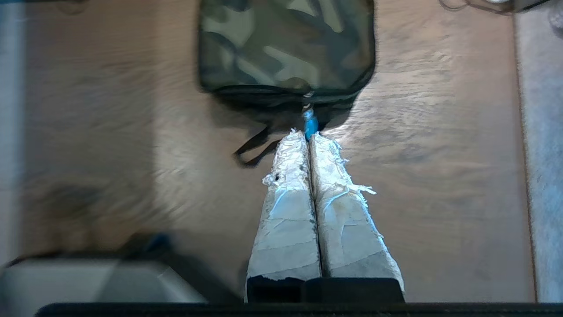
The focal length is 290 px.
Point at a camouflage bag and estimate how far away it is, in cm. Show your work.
Location: (286, 44)
Edge pixels: (199, 83), (367, 83)
Size in the image = 367 − 199 = 168 px
Actual size ≈ 29.0 cm
Depth = focal length × actual size ÷ size in the image = 290 × 29.0 ÷ 168 = 50.1 cm
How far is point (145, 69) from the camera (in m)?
0.690
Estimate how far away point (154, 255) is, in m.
0.444
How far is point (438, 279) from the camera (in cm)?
61.6
